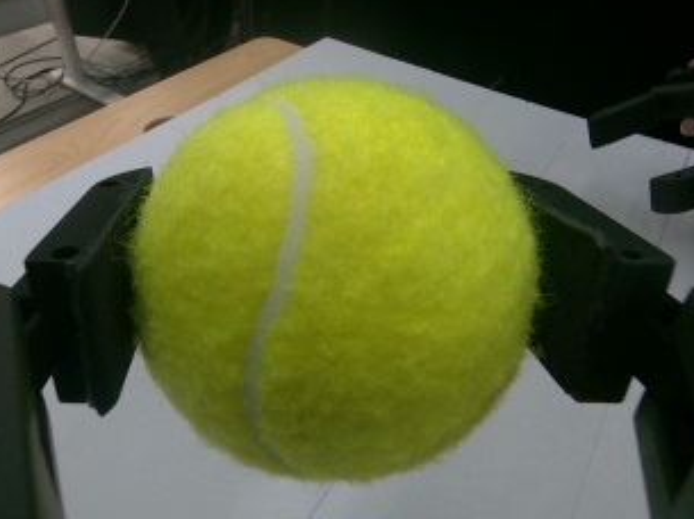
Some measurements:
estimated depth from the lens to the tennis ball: 68 mm
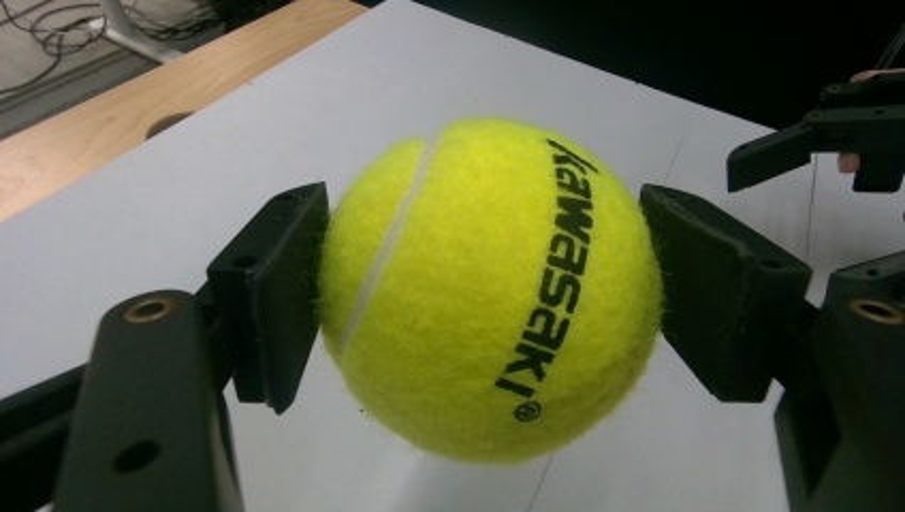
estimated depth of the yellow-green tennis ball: 74 mm
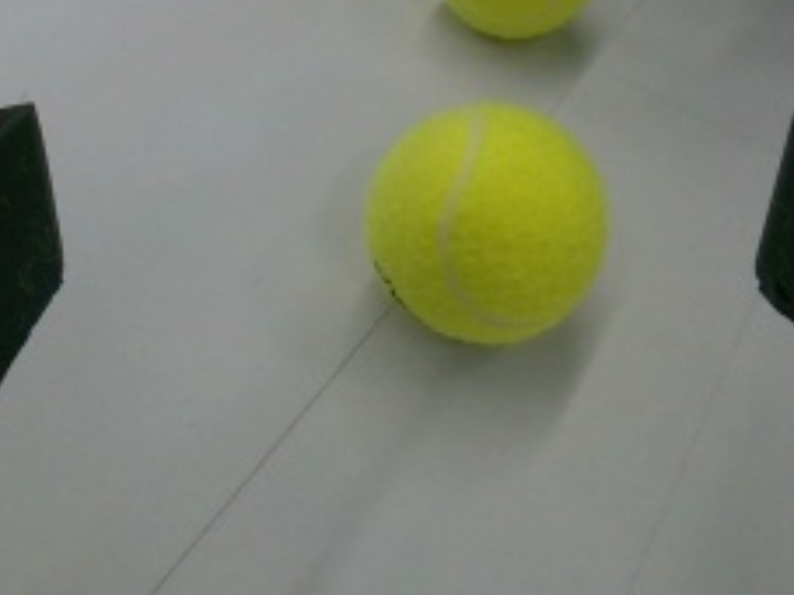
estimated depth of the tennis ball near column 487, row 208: 183 mm
